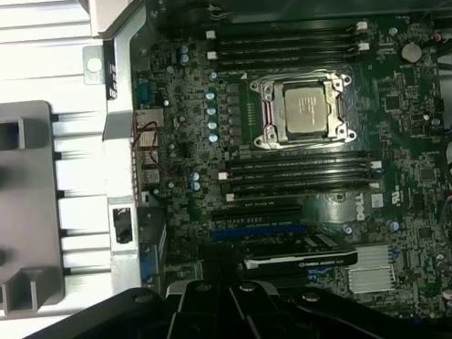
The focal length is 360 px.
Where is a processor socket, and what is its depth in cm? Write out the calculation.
Pixel: (303, 111)
Endpoints: (300, 74), (305, 145)
Size in the image = sqrt((305 - 300)^2 + (145 - 74)^2) = 71 px
True size ≈ 7.1 cm
Depth = focal length * true size / size in the image = 360 * 7.1 / 71 = 36.0 cm
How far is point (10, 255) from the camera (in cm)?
36.2
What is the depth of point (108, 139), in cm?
20.5
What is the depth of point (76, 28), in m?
0.378
